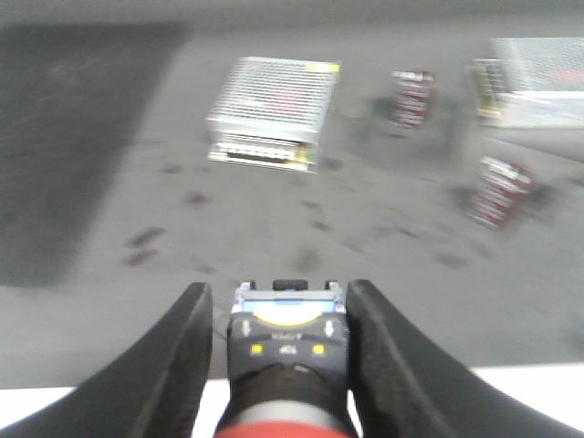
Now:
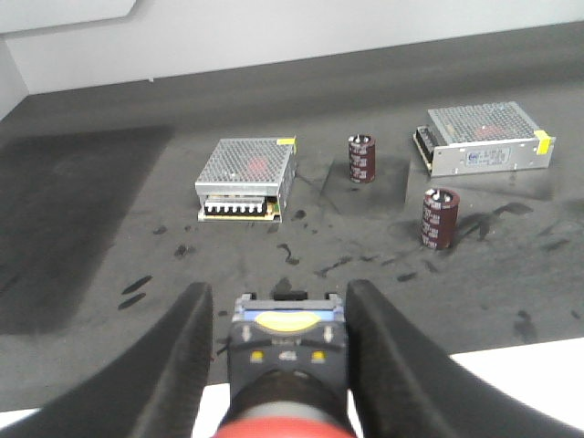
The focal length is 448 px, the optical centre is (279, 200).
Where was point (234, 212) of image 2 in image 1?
[259, 156]
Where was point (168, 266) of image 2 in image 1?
[181, 217]
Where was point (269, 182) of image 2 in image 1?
[304, 123]
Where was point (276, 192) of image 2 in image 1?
[312, 140]
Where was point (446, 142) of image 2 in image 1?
[522, 87]
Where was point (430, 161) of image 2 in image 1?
[498, 109]
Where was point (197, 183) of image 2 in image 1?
[217, 118]
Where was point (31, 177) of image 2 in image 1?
[27, 81]
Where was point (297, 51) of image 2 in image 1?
out of view
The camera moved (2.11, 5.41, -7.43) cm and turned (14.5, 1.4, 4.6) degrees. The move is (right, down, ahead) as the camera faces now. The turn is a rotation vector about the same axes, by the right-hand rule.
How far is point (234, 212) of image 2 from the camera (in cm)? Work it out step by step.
Match in image 1: (259, 156)
Lens distortion: small
With the camera's turn undone = (259, 156) rotated by (-14.5, -1.4, -4.6) degrees = (249, 272)
Parallax in y = 272 - 212 = 60 px
Pixels from centre = 272 - 200 = 72 px
Depth = (focal length * move down - pixels from centre * move ahead) / parallax = (448 * 5.41 - 72 * (-7.43)) / 60 = (2423.68 - (-534.96)) / 60 = 2958.64 / 60 = 49.3 cm
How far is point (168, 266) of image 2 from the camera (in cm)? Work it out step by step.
Match in image 1: (181, 217)
Lens distortion: small
With the camera's turn undone = (181, 217) rotated by (-14.5, -1.4, -4.6) degrees = (171, 343)
Parallax in y = 343 - 266 = 77 px
Pixels from centre = 343 - 200 = 143 px
Depth = (focal length * move down - pixels from centre * move ahead) / parallax = (448 * 5.41 - 143 * (-7.43)) / 77 = (2423.68 - (-1062.49)) / 77 = 3486.17 / 77 = 45.3 cm
